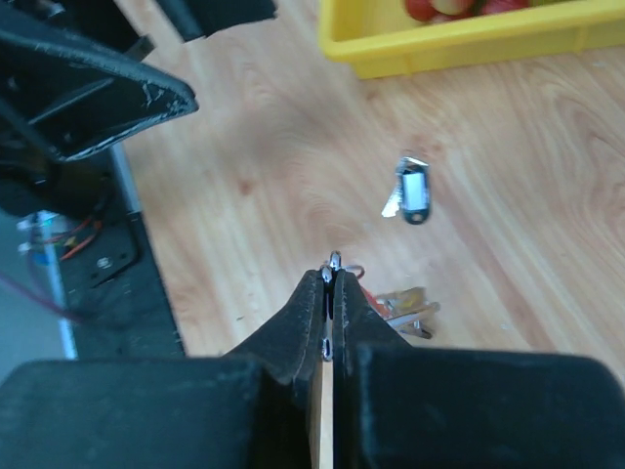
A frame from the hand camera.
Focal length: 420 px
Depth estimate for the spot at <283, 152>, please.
about 0.389 m
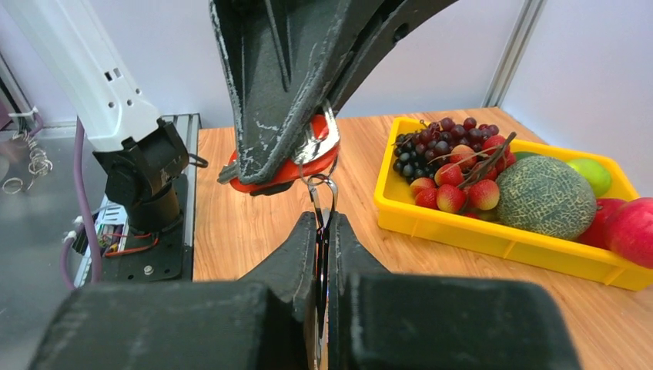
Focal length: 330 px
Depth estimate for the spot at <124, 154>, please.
about 0.338 m
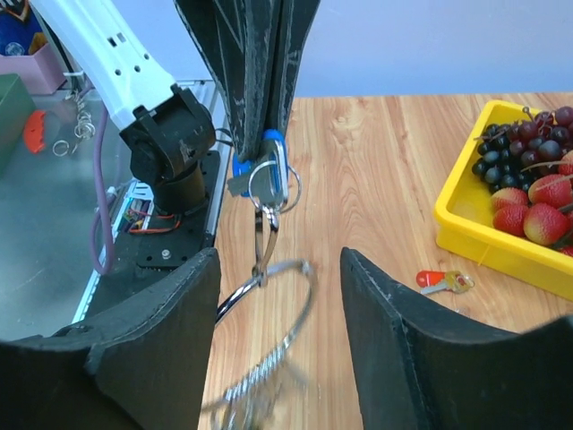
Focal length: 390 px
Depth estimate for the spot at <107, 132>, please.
about 0.603 m
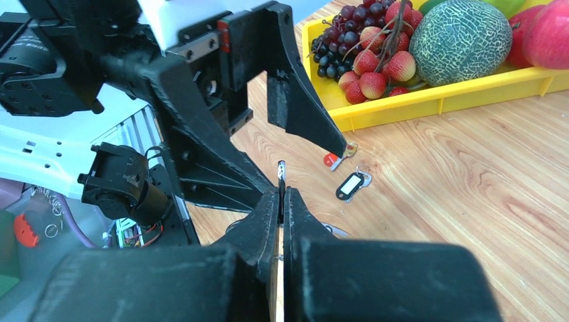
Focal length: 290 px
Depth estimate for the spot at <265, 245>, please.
about 0.077 m
